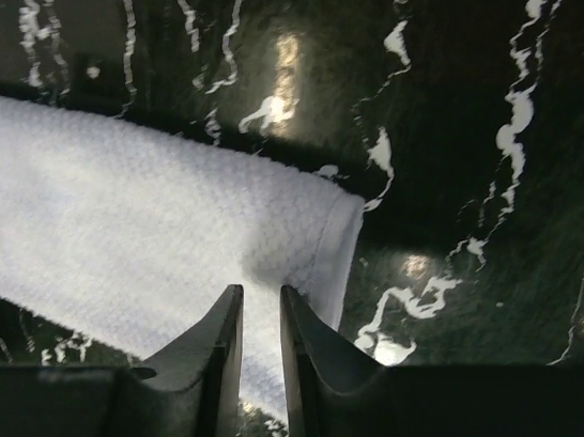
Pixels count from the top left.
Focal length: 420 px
remaining TCP advance to the towel at (109, 225)	5 centimeters
the towel at (109, 225) sideways correction	left by 7 centimeters
